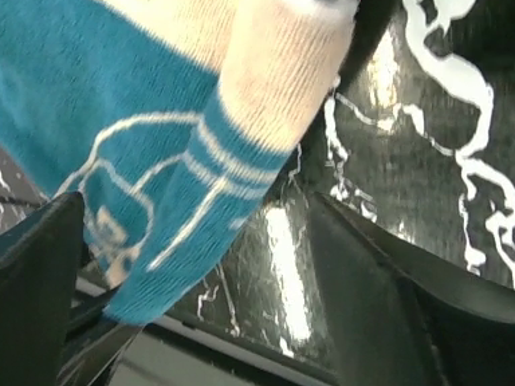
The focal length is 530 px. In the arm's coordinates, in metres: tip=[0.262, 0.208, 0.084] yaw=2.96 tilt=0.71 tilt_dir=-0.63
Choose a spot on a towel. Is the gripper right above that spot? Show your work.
Towel: pixel (149, 52)
Going straight down, the gripper lands at: (272, 137)
Gap right in the picture ≈ -0.062 m
Gap up in the picture ≈ 0.011 m
Picture right, in the arm's axes = (cos(yaw), sin(yaw)) = (cos(2.96), sin(2.96)) = (-0.984, 0.181)
Picture up, in the arm's axes = (-sin(yaw), cos(yaw)) = (-0.181, -0.984)
Move = gap right * picture right + gap up * picture up = -0.062 * (-0.984, 0.181) + 0.011 * (-0.181, -0.984) = (0.059, -0.022) m
New position = tip + move = (0.262, 0.208) + (0.059, -0.022) = (0.321, 0.186) m
Length of the move = sqrt(0.059^2 + (-0.022)^2) = 0.063 m
Lined up (within 0.02 m)? 0.063 >= 0.02, so no
